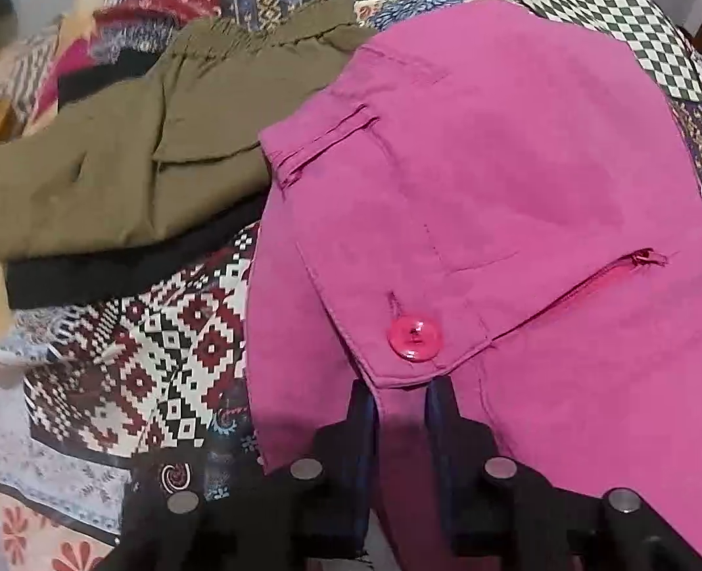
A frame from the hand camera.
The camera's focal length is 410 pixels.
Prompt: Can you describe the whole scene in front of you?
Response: A pink garment with a button and an open zip lies in front of me, with an olive garment with an elasticated waist to its left. They rest on fabric with many different patterns, including geometric shapes, florals and a checked area at the top right. My dark gripper jaws reach in from the bottom of the view.

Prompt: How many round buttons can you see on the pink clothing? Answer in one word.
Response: One

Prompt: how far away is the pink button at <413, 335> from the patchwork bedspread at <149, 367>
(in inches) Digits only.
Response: 6.4

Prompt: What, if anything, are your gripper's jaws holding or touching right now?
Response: The open jaws are at the edge of the pink garment, but I can't tell whether they are touching it, and nothing is clearly gripped.

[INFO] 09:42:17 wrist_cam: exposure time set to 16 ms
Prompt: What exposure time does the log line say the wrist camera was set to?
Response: The wrist camera's exposure time was set to 16 ms.

